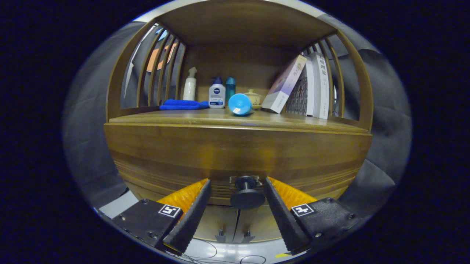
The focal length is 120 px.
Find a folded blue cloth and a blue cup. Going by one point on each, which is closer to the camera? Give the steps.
Folded blue cloth: pixel (181, 103), depth: about 31.6 cm
Blue cup: pixel (239, 104), depth: about 14.9 cm
Depths: 14.9 < 31.6
Closer to the camera: blue cup
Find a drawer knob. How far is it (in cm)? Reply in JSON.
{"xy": [247, 192], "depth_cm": 10.0}
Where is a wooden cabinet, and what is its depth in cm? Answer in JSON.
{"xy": [238, 150], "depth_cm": 12.5}
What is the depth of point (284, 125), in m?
0.122
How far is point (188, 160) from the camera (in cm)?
12.8
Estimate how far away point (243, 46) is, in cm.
38.0
